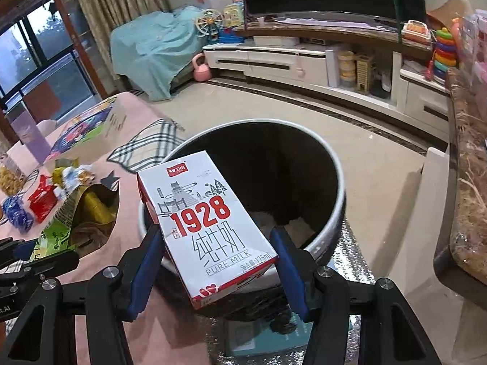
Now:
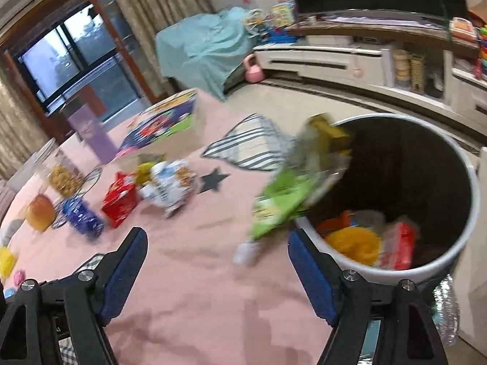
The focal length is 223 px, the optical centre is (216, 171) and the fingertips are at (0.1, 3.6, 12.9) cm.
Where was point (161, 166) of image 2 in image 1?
[68, 170]
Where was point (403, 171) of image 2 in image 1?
[292, 174]
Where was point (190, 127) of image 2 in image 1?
[100, 133]
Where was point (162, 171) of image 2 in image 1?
[68, 174]
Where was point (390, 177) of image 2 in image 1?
[279, 180]
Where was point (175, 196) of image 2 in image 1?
[75, 196]
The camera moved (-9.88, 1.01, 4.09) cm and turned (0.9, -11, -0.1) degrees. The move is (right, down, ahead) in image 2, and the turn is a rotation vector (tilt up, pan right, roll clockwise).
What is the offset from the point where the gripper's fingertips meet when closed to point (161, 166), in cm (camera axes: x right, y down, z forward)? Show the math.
Match in image 1: (68, 170)
Lens distortion: too large to triangulate
Estimated depth: about 29.6 cm
Right of the camera = (x - centre x) * depth / focal length = (161 - 216) * 29.6 / 223 = -7.3 cm
Down from the camera = (y - centre y) * depth / focal length = (166 - 171) * 29.6 / 223 = -0.7 cm
Offset = (right, down, depth) - fingertips = (-7.3, -0.7, 29.6) - (0.1, 3.6, 12.9) = (-7.4, -4.3, 16.7) cm
Is that point where the fingertips would close? no
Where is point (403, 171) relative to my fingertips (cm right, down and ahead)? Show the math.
Match in image 1: (292, 174)
Lens distortion: too large to triangulate
Estimated depth: about 21.3 cm
Right of the camera: about 24.3 cm
Down from the camera: about 0.0 cm
Offset = (right, down, depth) - fingertips = (24.3, 0.0, 21.3) - (0.1, 3.6, 12.9) = (24.2, -3.6, 8.4) cm
Is that point where the fingertips would close? no
